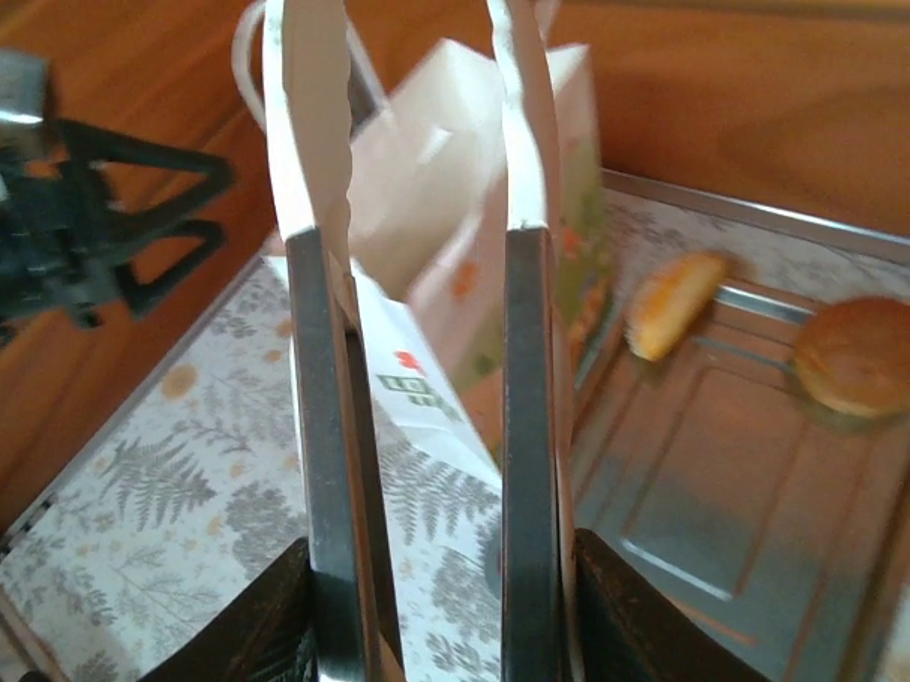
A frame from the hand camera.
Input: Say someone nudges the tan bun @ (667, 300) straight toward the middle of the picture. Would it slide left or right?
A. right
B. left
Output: B.
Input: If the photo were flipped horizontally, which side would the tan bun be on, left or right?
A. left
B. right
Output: A.
